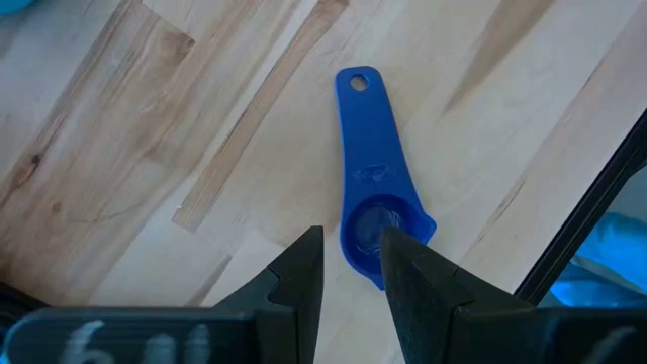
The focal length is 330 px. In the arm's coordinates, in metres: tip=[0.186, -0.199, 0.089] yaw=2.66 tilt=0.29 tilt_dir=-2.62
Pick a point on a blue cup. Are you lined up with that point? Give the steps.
Blue cup: at (373, 172)
Going straight down, the gripper lands at: (316, 198)
Gap right in the image ≈ 0.031 m
Gap up in the image ≈ 0.018 m
Image right, in the arm's axes = (cos(yaw), sin(yaw)) = (cos(2.66), sin(2.66)) = (-0.886, 0.463)
Image up, in the arm's axes = (-sin(yaw), cos(yaw)) = (-0.463, -0.886)
Move = gap right × image right + gap up × image up = 0.031 × (-0.886, 0.463) + 0.018 × (-0.463, -0.886) = (-0.036, -0.002) m
Target = tip + move = (0.186, -0.199) + (-0.036, -0.002) = (0.150, -0.201) m
Length of the move = √((-0.036)² + (-0.002)²) = 0.036 m
Lined up (within 0.02 m)? 0.036 ≥ 0.02, so no
